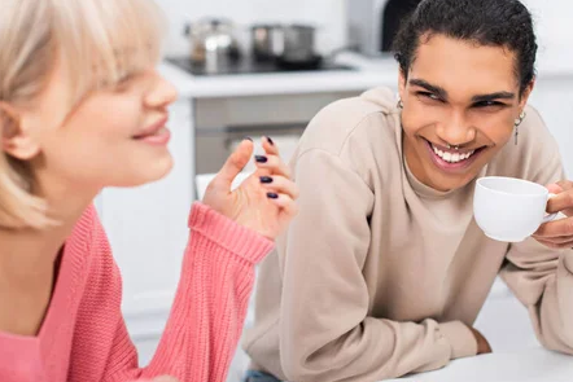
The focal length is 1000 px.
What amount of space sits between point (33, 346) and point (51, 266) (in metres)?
0.11

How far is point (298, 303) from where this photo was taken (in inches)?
59.3

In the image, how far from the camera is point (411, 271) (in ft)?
5.40

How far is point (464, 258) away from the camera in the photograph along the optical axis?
1.69 m

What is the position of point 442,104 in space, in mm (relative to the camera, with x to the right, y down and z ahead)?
(230, -128, 1471)

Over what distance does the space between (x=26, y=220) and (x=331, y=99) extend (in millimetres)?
2333

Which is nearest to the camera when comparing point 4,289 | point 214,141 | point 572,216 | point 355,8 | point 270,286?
point 4,289

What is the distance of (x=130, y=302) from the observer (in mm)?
3261

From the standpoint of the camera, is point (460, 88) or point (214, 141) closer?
point (460, 88)

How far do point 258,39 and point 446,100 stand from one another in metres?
2.18

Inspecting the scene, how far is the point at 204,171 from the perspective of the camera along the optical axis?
10.5 feet

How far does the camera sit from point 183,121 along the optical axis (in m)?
3.12

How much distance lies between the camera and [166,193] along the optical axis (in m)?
3.20

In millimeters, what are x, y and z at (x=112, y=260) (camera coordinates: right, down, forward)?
(-227, 91, 1319)

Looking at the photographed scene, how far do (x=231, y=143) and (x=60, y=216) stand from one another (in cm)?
216

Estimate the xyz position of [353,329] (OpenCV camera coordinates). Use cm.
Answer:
(10, 21, 152)

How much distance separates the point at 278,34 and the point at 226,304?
240 cm

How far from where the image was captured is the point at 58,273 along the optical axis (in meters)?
1.15

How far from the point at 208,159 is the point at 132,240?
0.35 meters

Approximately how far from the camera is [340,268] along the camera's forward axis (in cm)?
152

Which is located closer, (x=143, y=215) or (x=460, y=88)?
(x=460, y=88)

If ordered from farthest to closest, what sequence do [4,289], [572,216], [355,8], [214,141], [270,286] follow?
[355,8]
[214,141]
[270,286]
[572,216]
[4,289]
